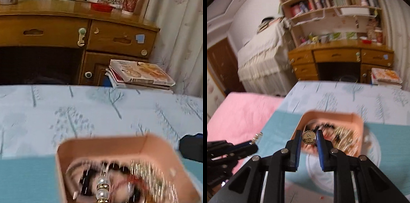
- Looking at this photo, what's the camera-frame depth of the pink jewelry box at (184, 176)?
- The distance between the lens and the pink jewelry box at (184, 176) is 281 millimetres.
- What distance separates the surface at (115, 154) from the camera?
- Relative to the camera, the surface at (115, 154) sits at a depth of 340 millimetres.
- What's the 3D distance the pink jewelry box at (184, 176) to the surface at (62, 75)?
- Measured in 3D, the distance from the pink jewelry box at (184, 176) to the surface at (62, 75) is 1177 millimetres.
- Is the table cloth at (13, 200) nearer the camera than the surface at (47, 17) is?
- yep
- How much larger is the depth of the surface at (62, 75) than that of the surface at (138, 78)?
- The surface at (62, 75) is farther from the camera than the surface at (138, 78) by 513 millimetres.
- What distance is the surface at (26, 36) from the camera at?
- The surface at (26, 36) has a depth from the camera of 936 millimetres.
